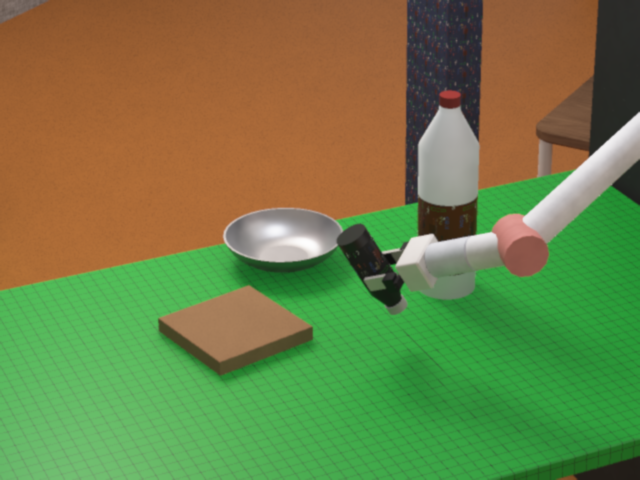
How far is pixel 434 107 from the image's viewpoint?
3962 mm

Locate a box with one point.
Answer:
(235, 329)

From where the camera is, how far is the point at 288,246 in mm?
2802

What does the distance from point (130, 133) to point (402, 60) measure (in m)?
0.924

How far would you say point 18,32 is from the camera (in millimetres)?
5546

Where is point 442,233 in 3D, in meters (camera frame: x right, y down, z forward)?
(0.179, -0.010, 2.601)

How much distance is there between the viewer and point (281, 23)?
559.1 centimetres

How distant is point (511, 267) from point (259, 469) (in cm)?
41.9

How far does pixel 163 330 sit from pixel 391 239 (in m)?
0.451

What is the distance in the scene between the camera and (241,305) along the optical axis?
2.594 metres

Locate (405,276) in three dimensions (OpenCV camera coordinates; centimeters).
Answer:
(11.7, 5.0, 242.1)

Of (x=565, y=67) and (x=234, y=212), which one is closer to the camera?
(x=234, y=212)

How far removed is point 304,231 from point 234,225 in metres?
0.114

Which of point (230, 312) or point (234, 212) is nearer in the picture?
point (230, 312)

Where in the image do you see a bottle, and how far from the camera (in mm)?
(448, 187), 2566 mm

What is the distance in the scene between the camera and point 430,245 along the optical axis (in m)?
2.415

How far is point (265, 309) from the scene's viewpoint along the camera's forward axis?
8.473 feet

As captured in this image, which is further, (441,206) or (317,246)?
(317,246)

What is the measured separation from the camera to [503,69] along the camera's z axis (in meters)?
5.218
